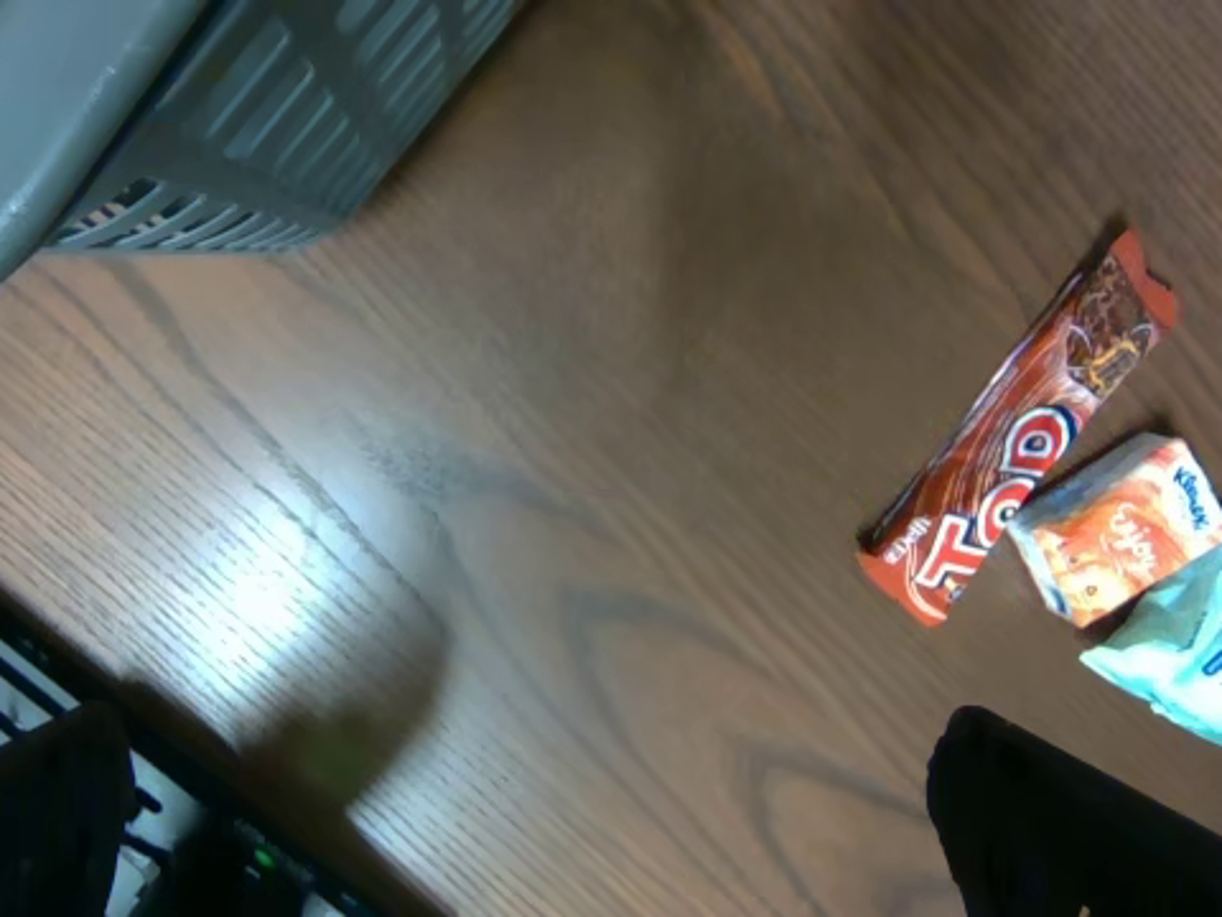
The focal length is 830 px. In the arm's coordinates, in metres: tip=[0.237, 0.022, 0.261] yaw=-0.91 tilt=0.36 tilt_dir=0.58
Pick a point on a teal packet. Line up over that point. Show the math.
Teal packet: at (1202, 645)
Where the gripper would land: (509, 475)
Gap right in the picture ≈ 0.284 m
Gap up in the picture ≈ -0.064 m
Picture right, in the arm's axes = (cos(yaw), sin(yaw)) = (cos(-0.91), sin(-0.91)) = (0.614, -0.790)
Picture up, in the arm's axes = (-sin(yaw), cos(yaw)) = (0.790, 0.614)
Move = gap right × picture right + gap up × picture up = 0.284 × (0.614, -0.790) + (-0.064) × (0.790, 0.614) = (0.124, -0.264) m
Goal = tip + move = (0.237, 0.022) + (0.124, -0.264) = (0.361, -0.242) m
Distance to move = √(0.124² + (-0.264)²) = 0.292 m
Lined up to begin with (within 0.02 m)? 0.292 ≥ 0.02, so no
